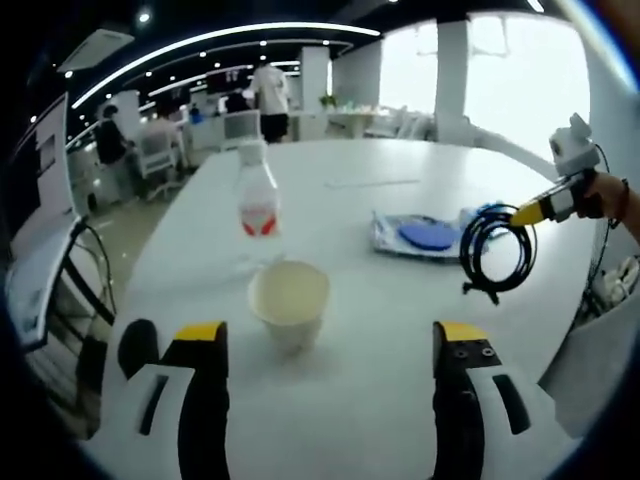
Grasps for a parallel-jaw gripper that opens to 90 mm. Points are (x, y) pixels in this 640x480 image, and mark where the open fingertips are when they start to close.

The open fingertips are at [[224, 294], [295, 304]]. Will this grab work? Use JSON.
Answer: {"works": false, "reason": "finger_hits_object"}

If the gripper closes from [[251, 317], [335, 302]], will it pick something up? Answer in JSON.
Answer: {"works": true}

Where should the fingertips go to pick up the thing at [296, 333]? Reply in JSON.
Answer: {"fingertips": [[248, 318], [338, 301]]}

